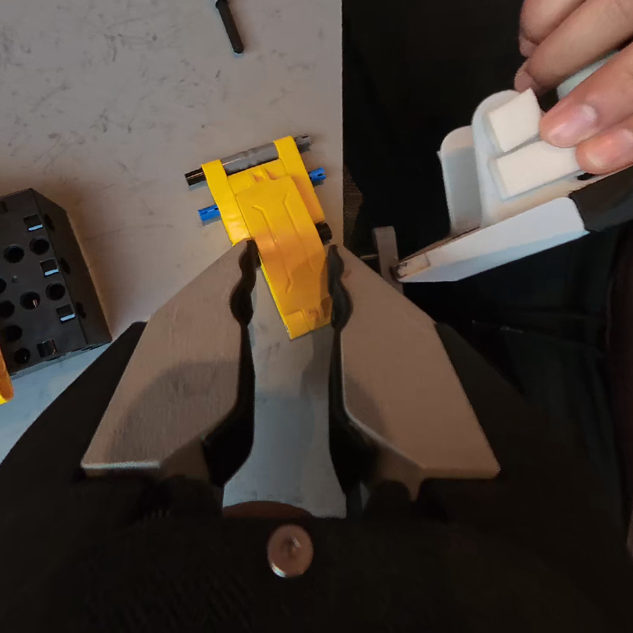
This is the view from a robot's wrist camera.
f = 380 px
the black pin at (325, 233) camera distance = 0.154 meters
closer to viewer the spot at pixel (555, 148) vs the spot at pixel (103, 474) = The spot at pixel (103, 474)
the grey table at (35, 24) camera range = 0.142 meters
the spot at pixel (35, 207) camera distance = 0.119 meters
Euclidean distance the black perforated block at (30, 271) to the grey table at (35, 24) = 0.111 meters
